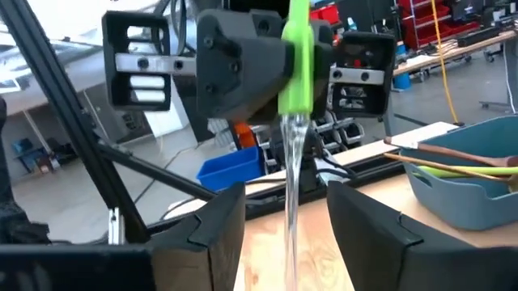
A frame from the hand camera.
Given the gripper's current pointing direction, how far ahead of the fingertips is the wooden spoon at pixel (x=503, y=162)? 0.238 metres.
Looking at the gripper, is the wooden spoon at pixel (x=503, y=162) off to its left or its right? I'd say right.
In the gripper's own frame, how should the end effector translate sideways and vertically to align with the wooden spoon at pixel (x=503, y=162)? Move the gripper 0.330 metres right and 0.094 metres down.
